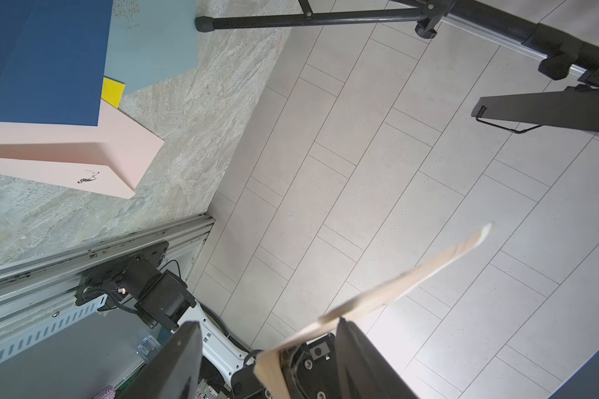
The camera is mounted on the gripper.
(1) my fingertips and the pink envelope at (95, 159): how far apart? Reply in plain English.
Solution: My estimate: 32.6cm.
(2) Relative to where the hand is now, is the navy envelope at (27, 11) left or right? Reply in plain English.
Solution: Pretty sure it's left.
(3) Would the navy envelope at (27, 11) remain out ahead of the end effector after it moves 20cm forward?
Solution: No.
